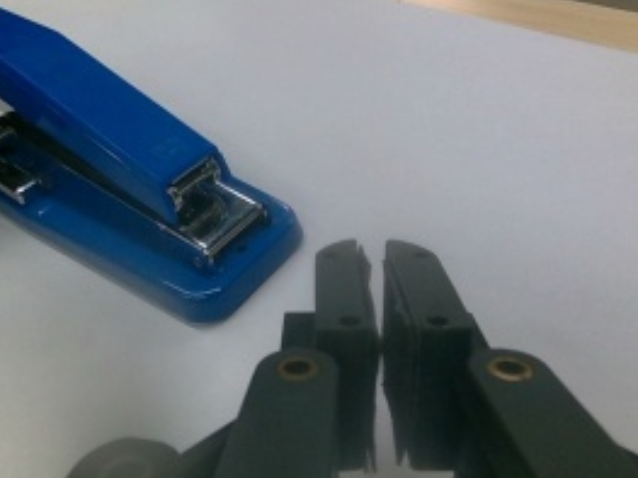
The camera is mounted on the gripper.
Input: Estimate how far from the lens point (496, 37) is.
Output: 0.27 metres
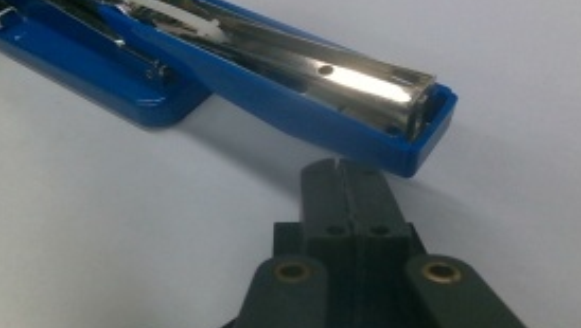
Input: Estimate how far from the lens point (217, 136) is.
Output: 0.15 metres
